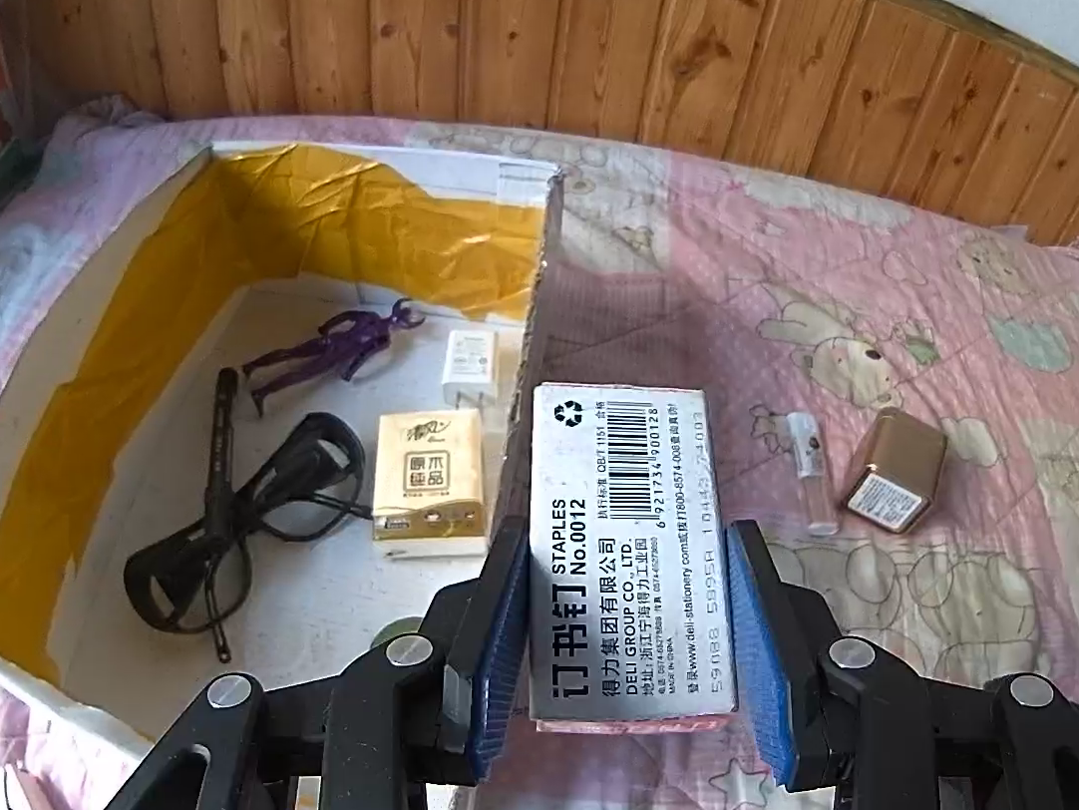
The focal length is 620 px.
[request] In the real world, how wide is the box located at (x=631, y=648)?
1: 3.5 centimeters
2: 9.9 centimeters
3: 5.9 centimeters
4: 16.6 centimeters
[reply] 1
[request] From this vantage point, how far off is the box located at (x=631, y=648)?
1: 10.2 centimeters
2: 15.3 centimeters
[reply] 1
